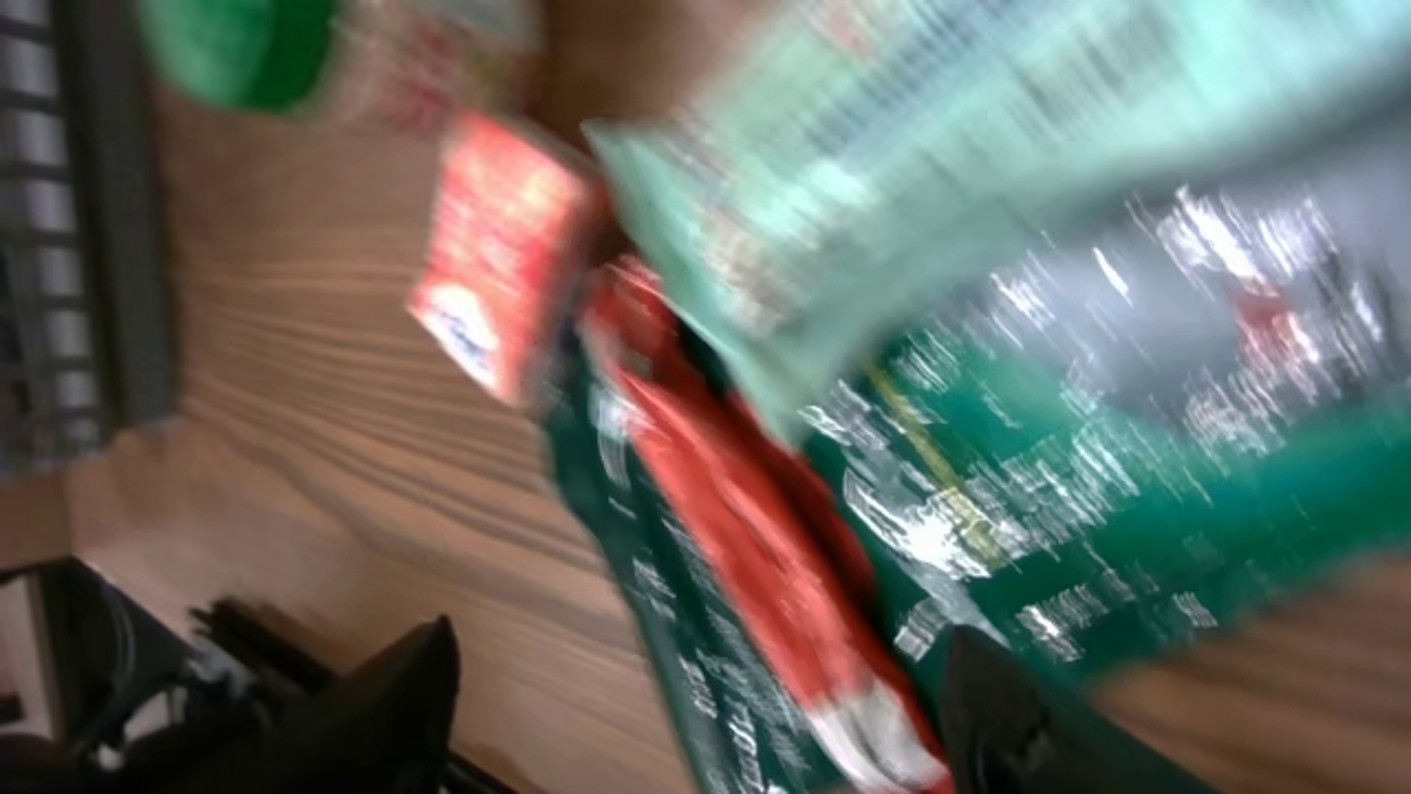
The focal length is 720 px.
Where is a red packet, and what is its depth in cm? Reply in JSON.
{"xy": [516, 199], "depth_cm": 20.0}
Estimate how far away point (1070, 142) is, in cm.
10.8
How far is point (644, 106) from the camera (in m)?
0.200
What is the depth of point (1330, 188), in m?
0.103
